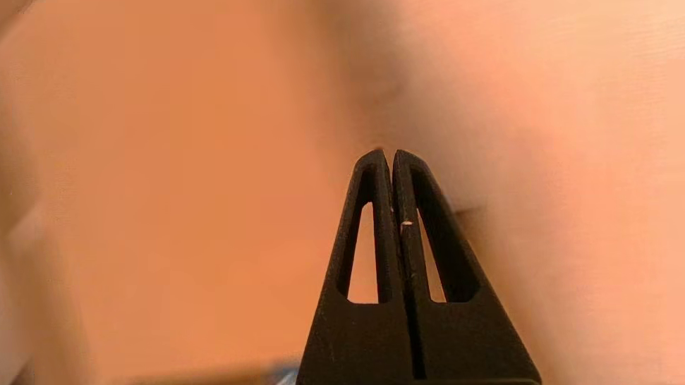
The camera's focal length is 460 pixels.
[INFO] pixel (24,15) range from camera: 0.256 m
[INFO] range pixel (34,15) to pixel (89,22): 0.045 m
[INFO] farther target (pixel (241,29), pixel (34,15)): pixel (34,15)
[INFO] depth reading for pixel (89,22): 0.238 m
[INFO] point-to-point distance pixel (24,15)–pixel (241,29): 0.147 m
